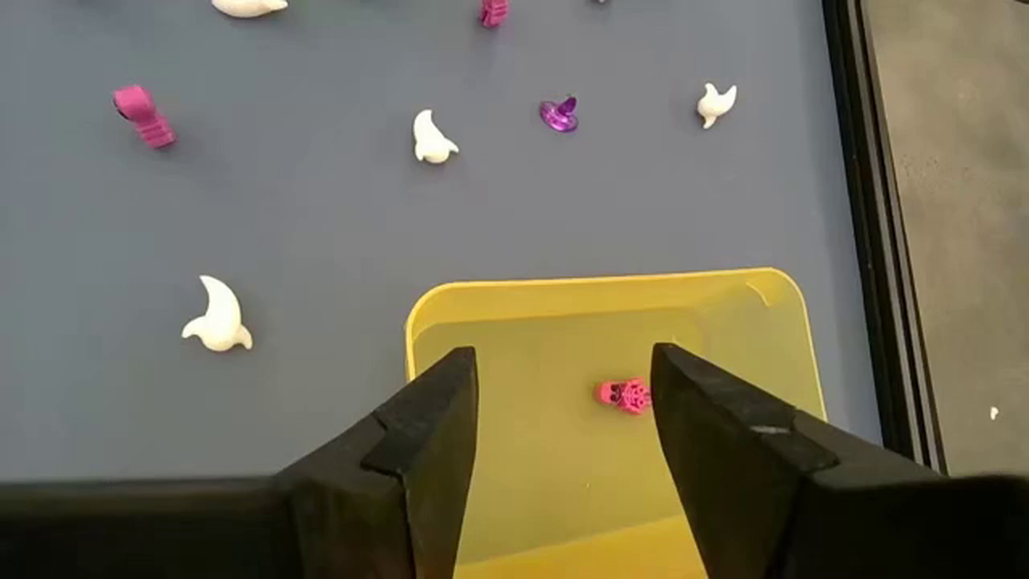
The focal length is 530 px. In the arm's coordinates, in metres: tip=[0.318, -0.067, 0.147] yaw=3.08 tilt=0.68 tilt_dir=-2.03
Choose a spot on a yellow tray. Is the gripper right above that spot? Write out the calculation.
Yellow tray: at (531, 328)
Going straight down, the gripper lands at: (440, 404)
Offset right in the picture ~ 0.045 m
Offset up in the picture ~ 0.039 m
Picture right, in the arm's axes = (cos(yaw), sin(yaw)) = (cos(3.08), sin(3.08)) = (-0.998, 0.062)
Picture up, in the arm's axes = (-sin(yaw), cos(yaw)) = (-0.062, -0.998)
Move = offset right * picture right + offset up * picture up = 0.045 * (-0.998, 0.062) + 0.039 * (-0.062, -0.998) = (-0.047, -0.036) m
Target = tip + move = (0.318, -0.067) + (-0.047, -0.036) = (0.271, -0.103) m
Length of the move = sqrt((-0.047)**2 + (-0.036)**2) = 0.059 m
Lined up (within 0.02 m)? 0.059 >= 0.02, so no
